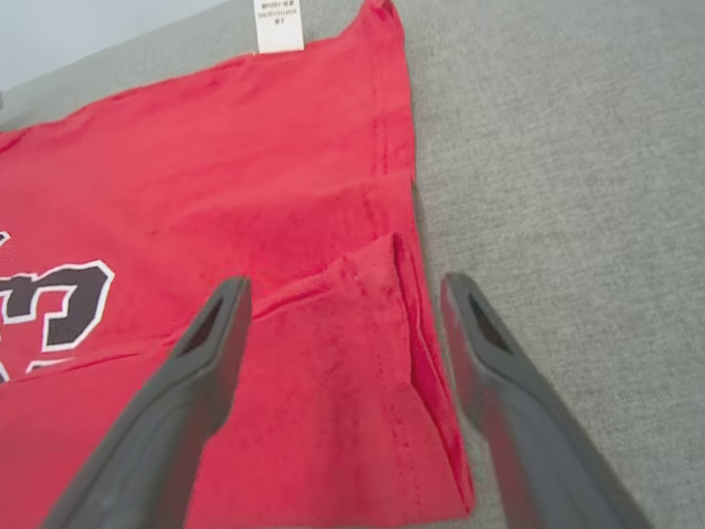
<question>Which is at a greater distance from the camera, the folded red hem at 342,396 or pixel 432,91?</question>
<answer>pixel 432,91</answer>
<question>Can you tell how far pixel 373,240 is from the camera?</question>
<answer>17.3 cm</answer>
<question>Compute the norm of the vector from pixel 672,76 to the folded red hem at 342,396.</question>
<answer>18.0 cm</answer>
